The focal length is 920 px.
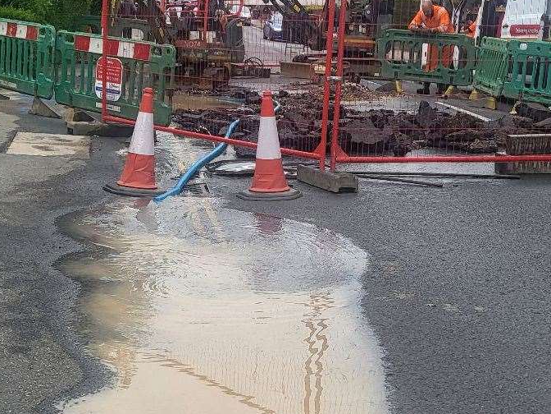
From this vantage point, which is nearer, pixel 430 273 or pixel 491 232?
pixel 430 273

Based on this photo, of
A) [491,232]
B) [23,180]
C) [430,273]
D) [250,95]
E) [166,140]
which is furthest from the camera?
[250,95]

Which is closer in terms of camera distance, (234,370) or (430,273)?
(234,370)

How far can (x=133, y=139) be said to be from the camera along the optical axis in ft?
27.8

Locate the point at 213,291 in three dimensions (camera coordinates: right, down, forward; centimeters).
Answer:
(-37, 50, 550)

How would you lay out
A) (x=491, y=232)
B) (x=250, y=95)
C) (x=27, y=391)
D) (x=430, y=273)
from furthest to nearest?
(x=250, y=95)
(x=491, y=232)
(x=430, y=273)
(x=27, y=391)

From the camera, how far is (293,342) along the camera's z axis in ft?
15.5

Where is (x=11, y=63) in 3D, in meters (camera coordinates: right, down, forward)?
(-3.86, -2.10, 13.67)

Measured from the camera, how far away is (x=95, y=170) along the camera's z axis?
9318 mm

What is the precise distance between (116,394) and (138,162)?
14.9ft

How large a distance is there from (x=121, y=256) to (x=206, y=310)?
1.18 m

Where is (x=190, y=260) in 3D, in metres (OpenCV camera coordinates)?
(-0.56, 0.35, 6.11)

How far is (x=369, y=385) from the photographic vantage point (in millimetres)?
4192

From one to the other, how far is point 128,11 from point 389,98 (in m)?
4.59

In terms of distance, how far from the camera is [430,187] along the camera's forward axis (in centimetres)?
903

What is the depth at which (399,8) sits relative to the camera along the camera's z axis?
21578 millimetres

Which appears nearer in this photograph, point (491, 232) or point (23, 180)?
point (491, 232)

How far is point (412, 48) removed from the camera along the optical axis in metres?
13.1

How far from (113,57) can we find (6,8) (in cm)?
690

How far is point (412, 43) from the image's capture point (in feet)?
43.1

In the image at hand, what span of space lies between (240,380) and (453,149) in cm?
753

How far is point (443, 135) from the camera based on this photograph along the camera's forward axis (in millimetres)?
11394

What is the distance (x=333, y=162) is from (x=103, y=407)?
531 cm
